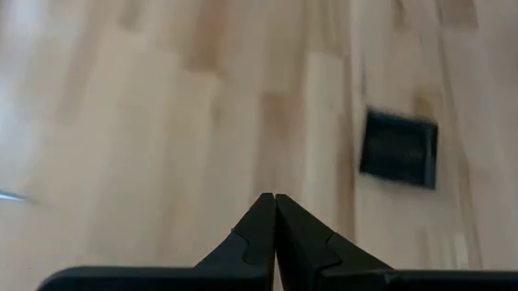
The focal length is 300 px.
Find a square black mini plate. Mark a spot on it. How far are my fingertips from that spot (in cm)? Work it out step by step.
Where the fingertips would meet: at (279, 211), depth ≈ 11.0 cm
Square black mini plate: at (400, 144), depth ≈ 25.4 cm
Forward = object depth - fingertip depth = 25.4 - 11.0 = 14.4 cm
Right of the fingertips ≈ 11.8 cm
Down from the fingertips ≈ -3.2 cm
Straight-line distance = √(forward² + right² + down²) = √(14.4² + 11.8² + (-3.2)²) = 18.9 cm
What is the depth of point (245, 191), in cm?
25.2
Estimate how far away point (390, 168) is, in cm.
24.6
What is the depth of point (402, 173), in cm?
24.3
